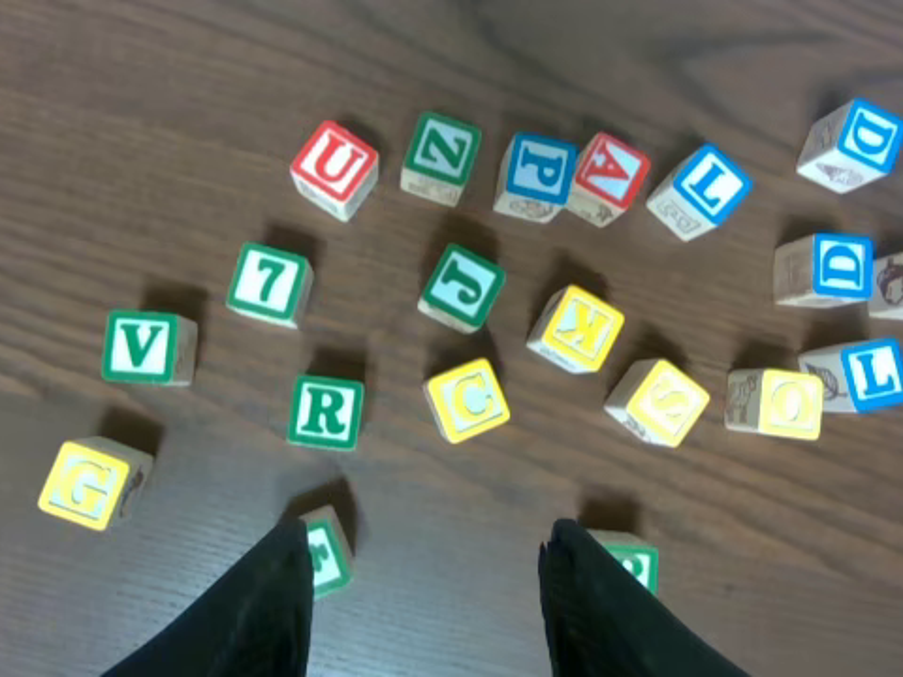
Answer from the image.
From the wrist camera, does the blue-faced cube at x=695, y=200 show up left or right of the gripper?
a) left
b) right
Answer: b
Distance of the yellow cube at x=465, y=395 from the gripper fingertips?
a) 28.3 cm
b) 11.0 cm
c) 17.6 cm
d) 6.8 cm
Answer: c
Tell me how far the end effector's fingertips are from the green picture cube at x=441, y=158.
a) 42.8 cm
b) 21.8 cm
c) 11.1 cm
d) 5.7 cm
Answer: b
